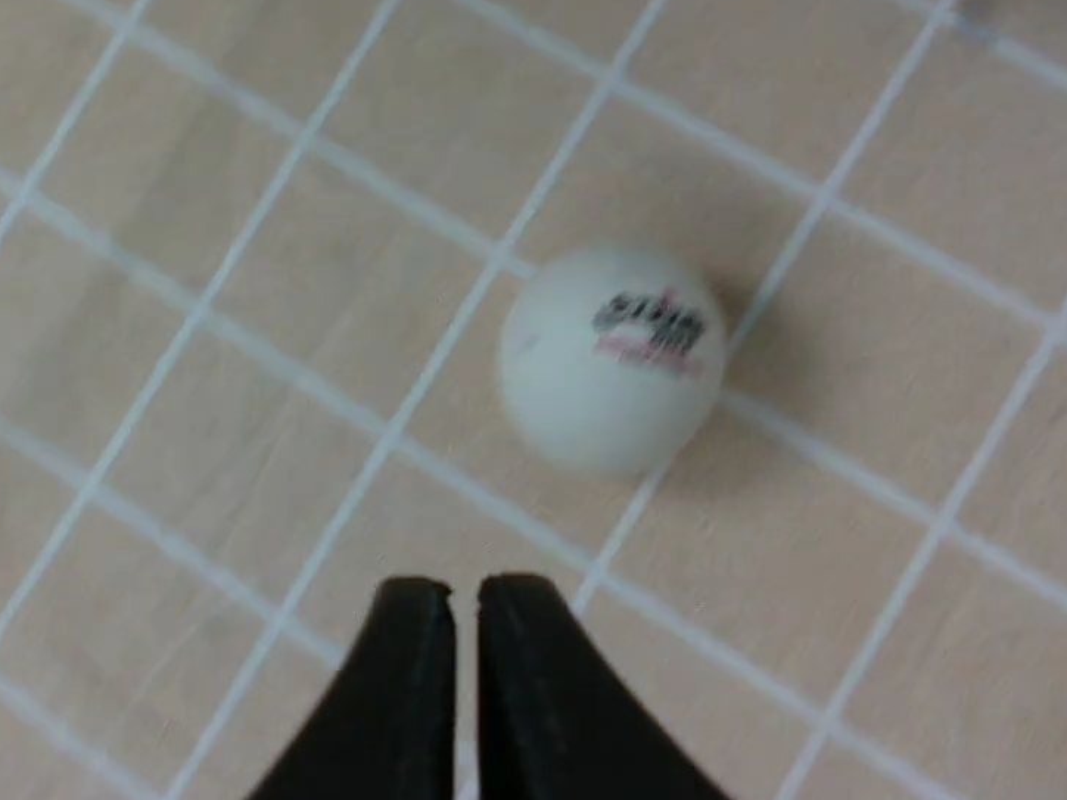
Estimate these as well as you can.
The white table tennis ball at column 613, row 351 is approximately 3.8 centimetres in width.
